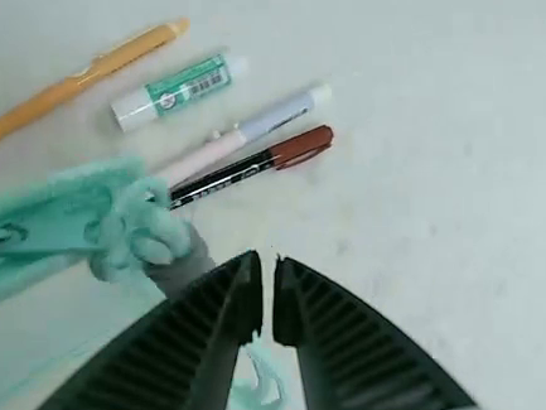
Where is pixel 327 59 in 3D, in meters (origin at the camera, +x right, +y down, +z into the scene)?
(0.034, -0.092, 0.354)

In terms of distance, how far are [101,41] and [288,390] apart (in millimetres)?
229

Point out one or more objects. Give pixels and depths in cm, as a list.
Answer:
- orange pencil [77,81]: 33.2 cm
- brown marker [252,164]: 32.8 cm
- green-and-white glue stick [179,88]: 32.7 cm
- white pen [252,125]: 33.6 cm

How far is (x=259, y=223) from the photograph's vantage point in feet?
1.08

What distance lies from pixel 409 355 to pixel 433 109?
28.1cm

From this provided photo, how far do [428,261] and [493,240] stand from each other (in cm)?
4.4

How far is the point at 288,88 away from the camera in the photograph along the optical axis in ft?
1.14

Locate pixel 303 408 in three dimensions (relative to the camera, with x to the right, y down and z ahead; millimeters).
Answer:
(16, 108, 310)

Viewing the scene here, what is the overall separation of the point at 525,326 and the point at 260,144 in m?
0.19

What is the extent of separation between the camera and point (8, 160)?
324 millimetres

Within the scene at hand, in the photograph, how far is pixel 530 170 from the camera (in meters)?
0.35

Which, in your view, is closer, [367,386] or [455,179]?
[367,386]

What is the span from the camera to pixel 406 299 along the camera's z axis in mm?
328

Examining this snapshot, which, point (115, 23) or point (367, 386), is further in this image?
point (115, 23)

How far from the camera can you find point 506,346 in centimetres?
32.8

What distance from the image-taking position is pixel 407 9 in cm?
36.7

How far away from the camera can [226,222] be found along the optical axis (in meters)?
0.33
